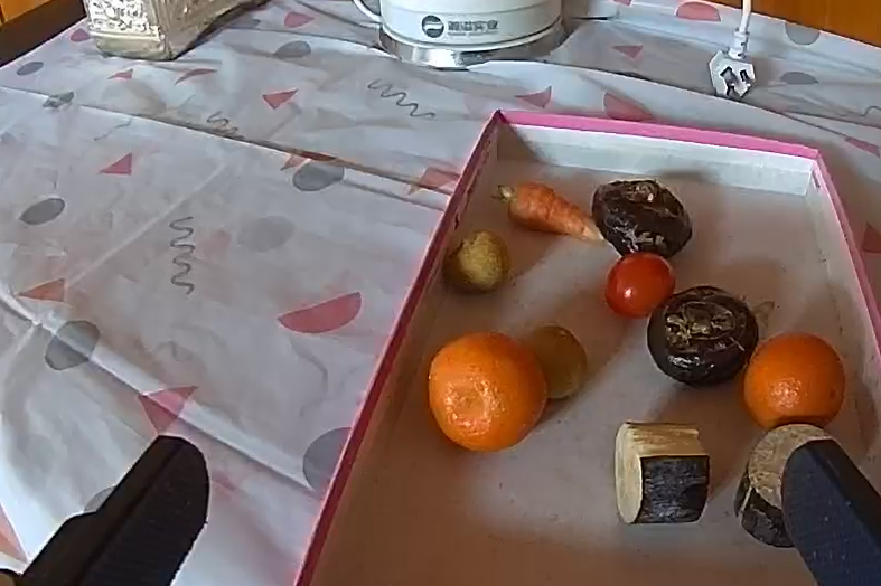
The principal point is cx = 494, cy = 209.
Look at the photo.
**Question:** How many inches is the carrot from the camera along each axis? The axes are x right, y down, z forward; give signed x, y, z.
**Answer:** (0.7, -0.7, 12.9)

